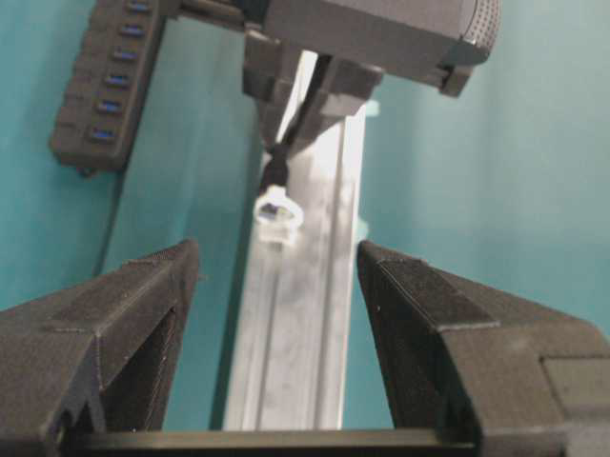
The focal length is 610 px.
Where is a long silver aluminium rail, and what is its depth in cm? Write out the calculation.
Position in the image: (287, 386)
Edge pixels: (247, 266), (352, 274)
Apparent size = √((352 - 247)² + (274 - 266)²) = 105 px
Actual size ≈ 6.0 cm
Distance = focal length · actual size / apparent size = 610 · 6.0 / 105 = 34.9 cm
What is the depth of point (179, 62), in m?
0.42
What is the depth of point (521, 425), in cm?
6.9
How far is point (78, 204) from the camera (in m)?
0.38
